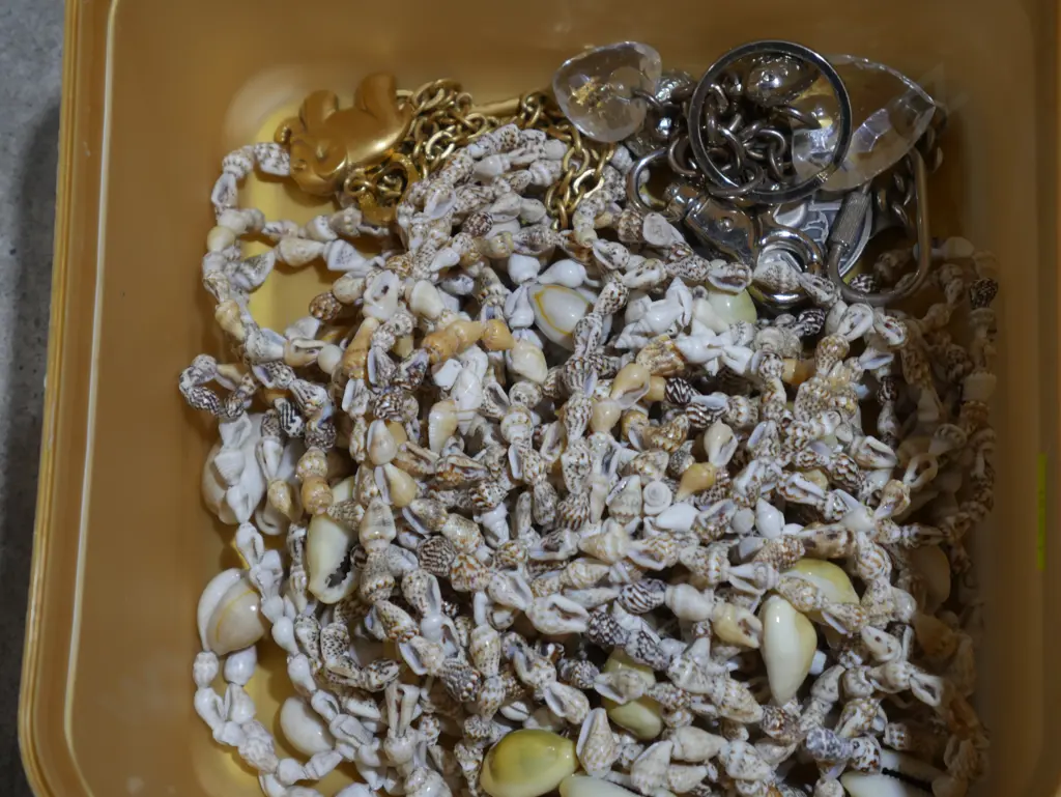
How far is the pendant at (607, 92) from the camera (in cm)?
45.8
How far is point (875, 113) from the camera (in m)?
0.457
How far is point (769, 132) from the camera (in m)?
0.457
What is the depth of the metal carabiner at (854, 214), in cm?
46.6
